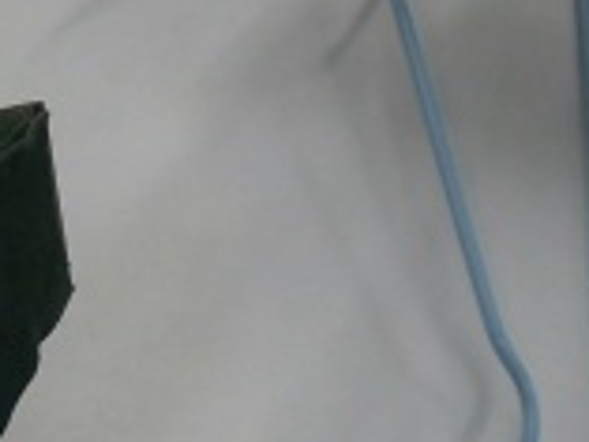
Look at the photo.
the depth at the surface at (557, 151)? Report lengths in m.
0.268 meters
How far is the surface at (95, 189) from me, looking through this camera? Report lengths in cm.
23.6 centimeters
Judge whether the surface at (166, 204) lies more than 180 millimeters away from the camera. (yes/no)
yes
